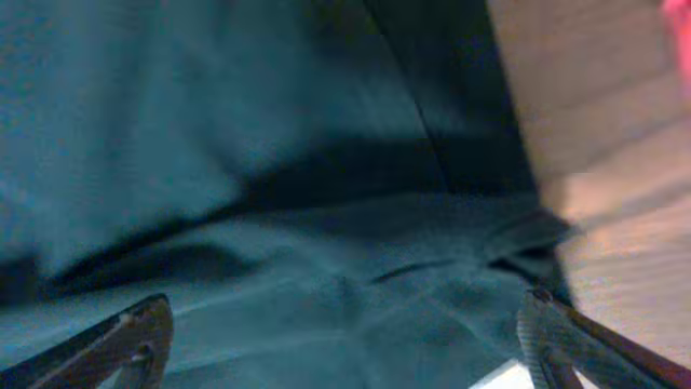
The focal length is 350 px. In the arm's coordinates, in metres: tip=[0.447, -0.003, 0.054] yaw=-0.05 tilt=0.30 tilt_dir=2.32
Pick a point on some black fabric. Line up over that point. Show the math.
Black fabric: at (265, 166)
Spot straight below the gripper: (371, 246)
Gap right in the image ≈ -0.050 m
Gap up in the image ≈ 0.032 m
Image right, in the arm's axes = (cos(yaw), sin(yaw)) = (cos(-0.05), sin(-0.05)) = (0.999, -0.050)
Image up, in the arm's axes = (-sin(yaw), cos(yaw)) = (0.050, 0.999)
Move = gap right × image right + gap up × image up = -0.050 × (0.999, -0.050) + 0.032 × (0.050, 0.999) = (-0.048, 0.034) m
New position = tip + move = (0.447, -0.003) + (-0.048, 0.034) = (0.399, 0.031) m
Distance to move = √((-0.048)² + 0.034²) = 0.059 m
Lined up before moving (within 0.02 m)? 0.059 ≥ 0.02, so no
